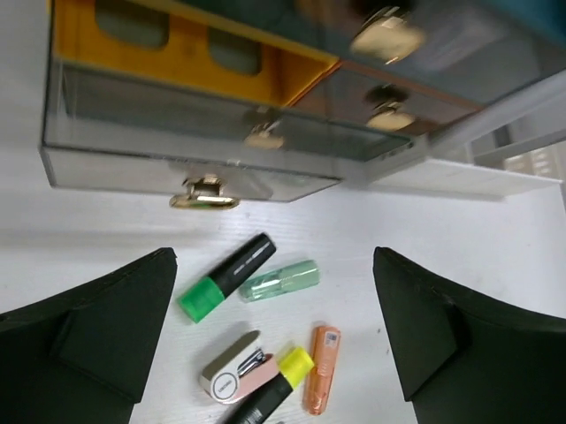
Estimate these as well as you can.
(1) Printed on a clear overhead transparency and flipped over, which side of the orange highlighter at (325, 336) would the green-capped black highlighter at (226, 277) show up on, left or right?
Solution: right
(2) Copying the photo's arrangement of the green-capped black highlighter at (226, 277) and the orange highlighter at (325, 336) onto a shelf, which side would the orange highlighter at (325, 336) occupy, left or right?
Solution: right
